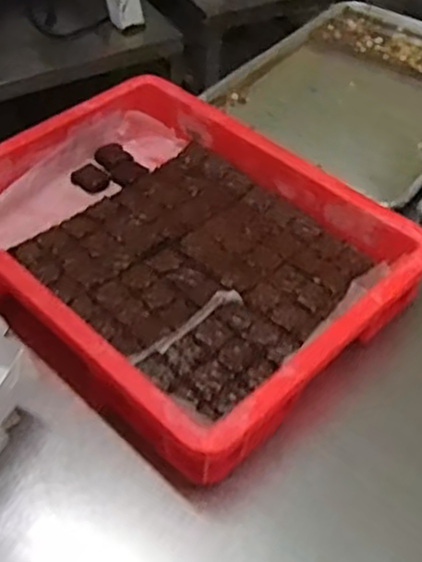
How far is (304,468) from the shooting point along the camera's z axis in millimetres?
636

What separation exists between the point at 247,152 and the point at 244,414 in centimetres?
36.1

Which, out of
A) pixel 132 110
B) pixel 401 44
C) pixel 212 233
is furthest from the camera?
pixel 401 44

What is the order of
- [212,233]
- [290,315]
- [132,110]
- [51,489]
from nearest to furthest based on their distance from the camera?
1. [51,489]
2. [290,315]
3. [212,233]
4. [132,110]

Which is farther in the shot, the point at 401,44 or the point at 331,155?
the point at 401,44

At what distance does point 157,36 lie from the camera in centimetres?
183.5

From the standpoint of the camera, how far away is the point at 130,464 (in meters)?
0.62

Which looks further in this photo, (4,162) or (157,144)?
(157,144)

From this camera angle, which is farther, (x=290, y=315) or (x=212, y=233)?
(x=212, y=233)

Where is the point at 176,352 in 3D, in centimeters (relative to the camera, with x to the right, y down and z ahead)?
(-3.3, 6.8, 67.5)

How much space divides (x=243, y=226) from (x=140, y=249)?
0.12m

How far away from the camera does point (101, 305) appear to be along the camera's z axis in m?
0.72

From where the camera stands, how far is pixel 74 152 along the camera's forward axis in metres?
0.87

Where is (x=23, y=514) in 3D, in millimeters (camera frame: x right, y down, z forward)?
(-158, 197, 591)

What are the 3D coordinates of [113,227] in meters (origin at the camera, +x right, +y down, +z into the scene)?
(-0.111, -0.060, 0.794)

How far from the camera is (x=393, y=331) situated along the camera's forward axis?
0.73 m

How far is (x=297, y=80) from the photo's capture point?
1035 mm

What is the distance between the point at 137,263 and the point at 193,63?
1.29 meters

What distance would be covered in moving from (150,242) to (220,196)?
109mm

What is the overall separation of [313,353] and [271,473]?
0.367ft

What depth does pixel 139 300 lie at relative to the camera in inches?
28.36

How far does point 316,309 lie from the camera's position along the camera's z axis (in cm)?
71.9

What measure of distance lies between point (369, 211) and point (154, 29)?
1.26m
